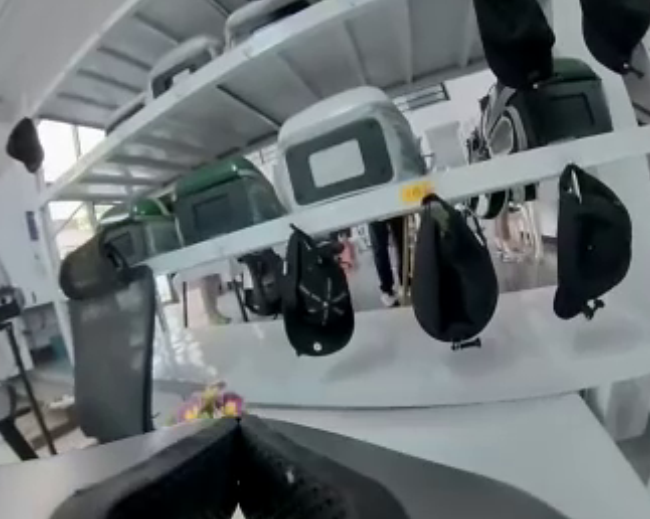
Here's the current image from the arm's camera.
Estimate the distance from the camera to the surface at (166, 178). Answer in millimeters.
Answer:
About 1290 mm from the camera.
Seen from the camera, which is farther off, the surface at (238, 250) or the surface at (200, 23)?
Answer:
Looks like the surface at (200, 23).
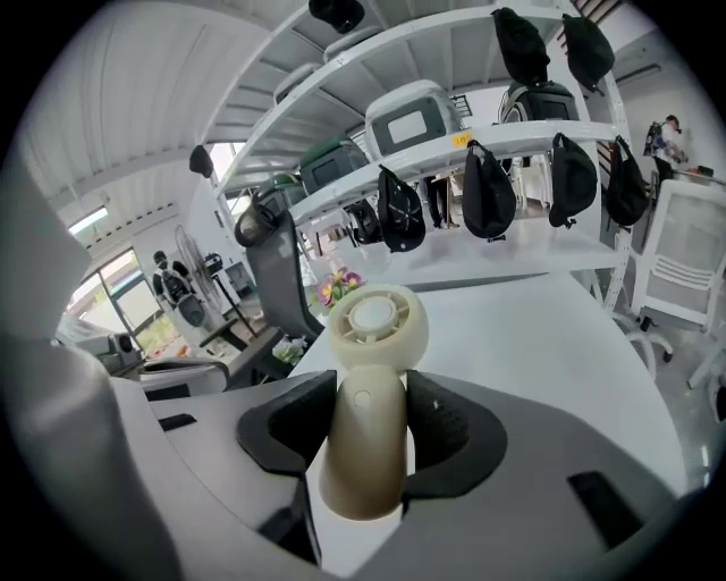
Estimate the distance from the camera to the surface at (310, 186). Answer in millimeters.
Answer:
About 704 mm from the camera.
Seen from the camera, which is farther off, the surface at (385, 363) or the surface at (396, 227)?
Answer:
Looks like the surface at (396, 227).
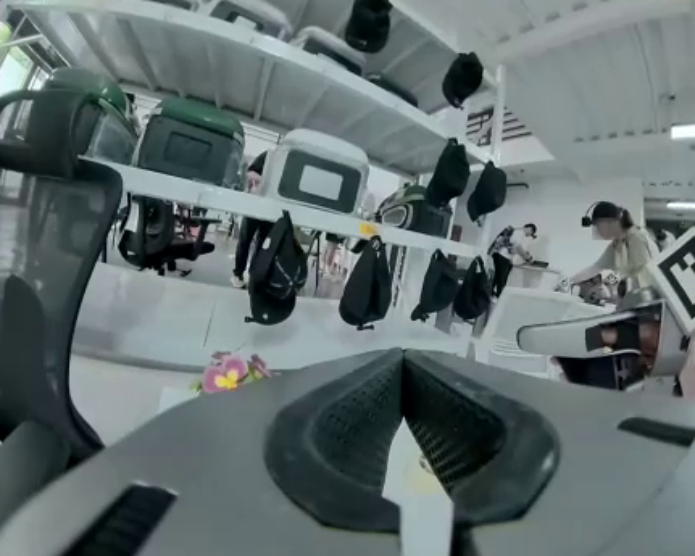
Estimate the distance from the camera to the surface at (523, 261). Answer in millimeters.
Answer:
About 3371 mm from the camera.
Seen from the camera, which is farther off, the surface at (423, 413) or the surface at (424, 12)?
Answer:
Looks like the surface at (424, 12).
